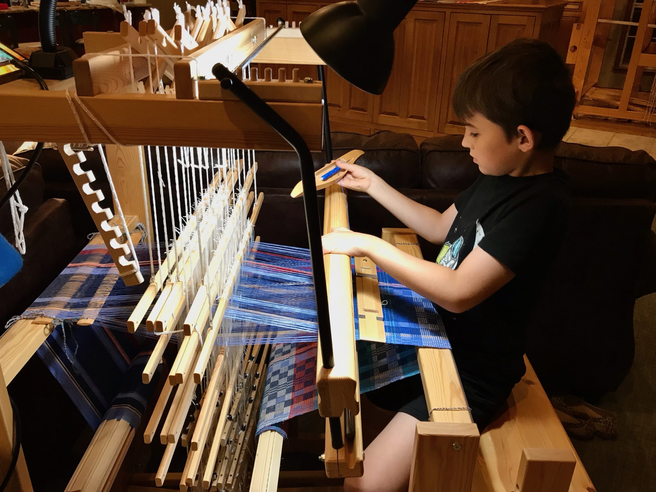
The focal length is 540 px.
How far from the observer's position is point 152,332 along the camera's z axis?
1015mm

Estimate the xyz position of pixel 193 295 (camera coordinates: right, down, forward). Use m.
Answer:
(-0.25, 0.09, 1.01)

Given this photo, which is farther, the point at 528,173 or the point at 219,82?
the point at 528,173

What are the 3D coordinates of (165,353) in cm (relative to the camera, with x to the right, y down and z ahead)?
(-51, 33, 168)

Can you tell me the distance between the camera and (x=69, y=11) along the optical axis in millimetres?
5773

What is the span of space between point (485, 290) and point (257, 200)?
678mm

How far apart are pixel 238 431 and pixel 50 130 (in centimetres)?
89

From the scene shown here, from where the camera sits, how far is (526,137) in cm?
110

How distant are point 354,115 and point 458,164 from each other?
290 cm

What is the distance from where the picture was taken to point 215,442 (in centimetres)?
111

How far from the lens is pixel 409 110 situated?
432 centimetres

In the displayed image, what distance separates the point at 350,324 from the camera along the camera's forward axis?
892mm

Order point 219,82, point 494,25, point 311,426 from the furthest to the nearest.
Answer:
point 494,25 → point 311,426 → point 219,82

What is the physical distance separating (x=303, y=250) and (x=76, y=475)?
2.37ft

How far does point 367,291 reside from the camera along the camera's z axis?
123 centimetres

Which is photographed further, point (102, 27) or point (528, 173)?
point (102, 27)

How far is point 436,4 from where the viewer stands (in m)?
3.89

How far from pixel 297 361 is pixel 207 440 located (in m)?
0.26

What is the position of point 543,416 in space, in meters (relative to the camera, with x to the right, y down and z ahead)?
(0.48, 0.38, 1.19)

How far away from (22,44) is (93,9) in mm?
971

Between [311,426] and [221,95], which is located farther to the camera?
[311,426]

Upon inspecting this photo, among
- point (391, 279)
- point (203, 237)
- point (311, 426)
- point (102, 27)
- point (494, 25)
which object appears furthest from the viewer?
point (102, 27)

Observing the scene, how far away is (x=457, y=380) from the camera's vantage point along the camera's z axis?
3.25 ft
